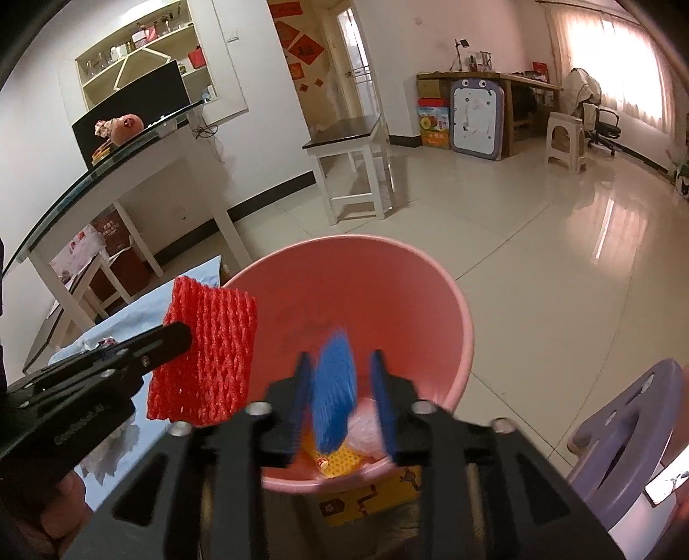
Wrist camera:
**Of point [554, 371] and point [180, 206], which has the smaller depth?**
Point [554, 371]

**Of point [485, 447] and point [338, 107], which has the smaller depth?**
Point [485, 447]

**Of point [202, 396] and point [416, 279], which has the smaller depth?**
Point [202, 396]

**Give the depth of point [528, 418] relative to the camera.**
Approx. 0.475 meters

